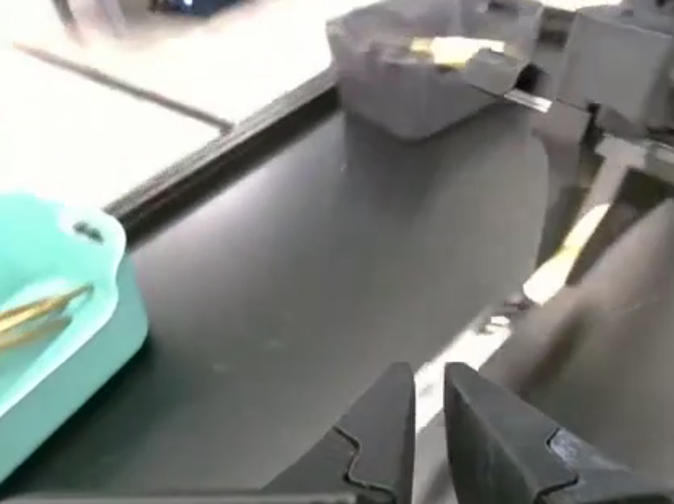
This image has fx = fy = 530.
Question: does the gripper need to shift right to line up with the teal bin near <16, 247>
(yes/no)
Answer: No

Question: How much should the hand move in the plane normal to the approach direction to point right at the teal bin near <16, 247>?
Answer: It's 26.4 centimetres left and 3.7 centimetres down.

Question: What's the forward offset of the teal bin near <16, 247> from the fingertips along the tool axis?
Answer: Around 25.4 centimetres to go.

